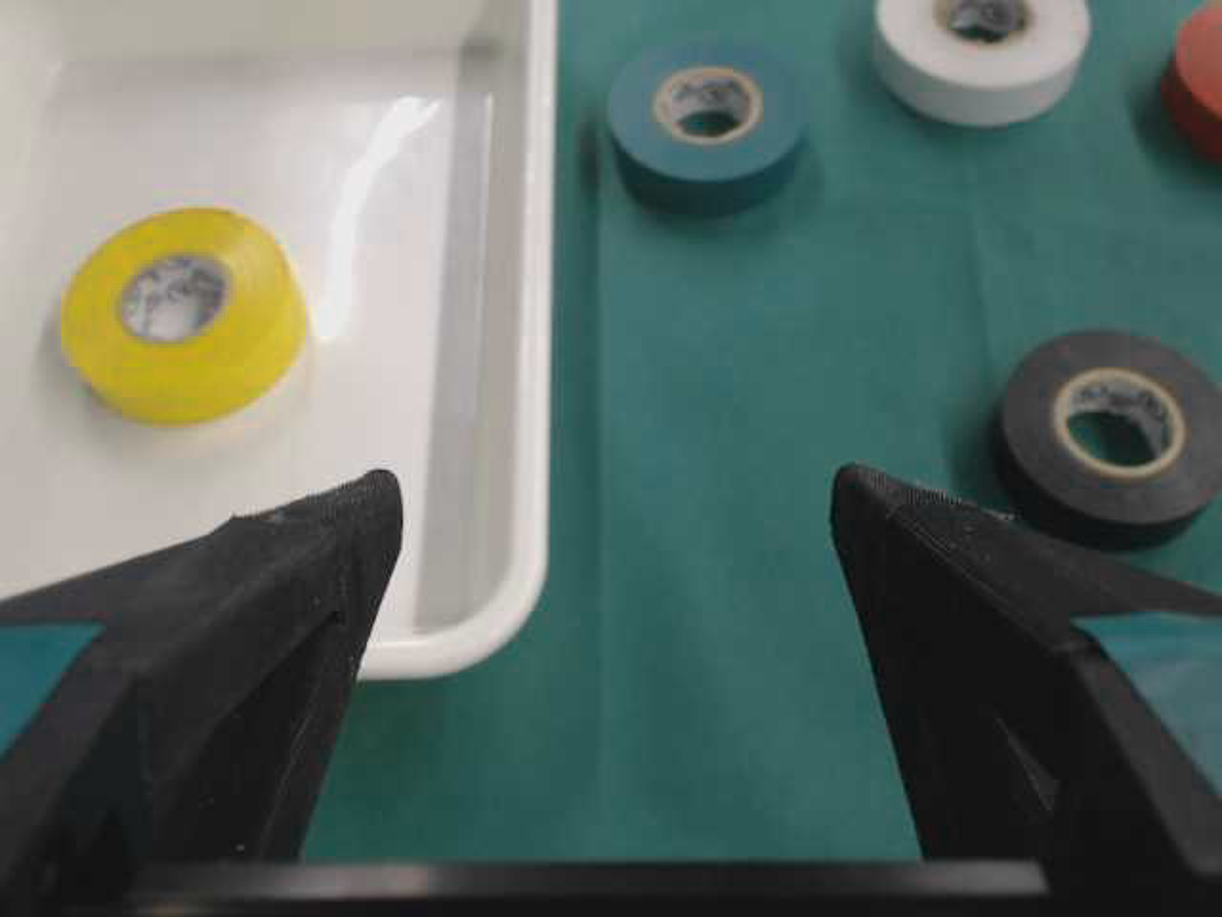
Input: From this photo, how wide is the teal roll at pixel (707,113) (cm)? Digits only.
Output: 6.8
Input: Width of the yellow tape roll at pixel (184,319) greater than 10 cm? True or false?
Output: False
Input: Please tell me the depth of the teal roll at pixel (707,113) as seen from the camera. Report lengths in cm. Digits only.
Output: 44.4
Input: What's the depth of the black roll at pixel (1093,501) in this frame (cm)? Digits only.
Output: 34.5
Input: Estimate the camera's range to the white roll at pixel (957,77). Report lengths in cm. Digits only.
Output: 42.9
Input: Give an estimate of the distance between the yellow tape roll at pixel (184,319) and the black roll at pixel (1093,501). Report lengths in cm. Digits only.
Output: 29.1
